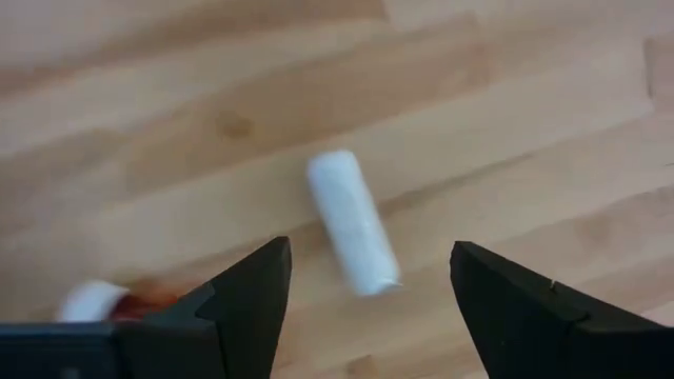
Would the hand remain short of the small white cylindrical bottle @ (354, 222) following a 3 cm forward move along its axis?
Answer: Yes
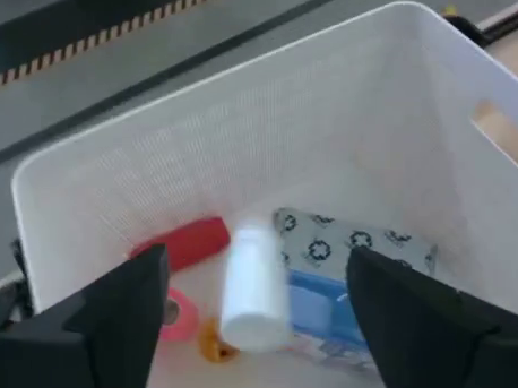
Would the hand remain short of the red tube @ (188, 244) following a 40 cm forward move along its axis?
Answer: No
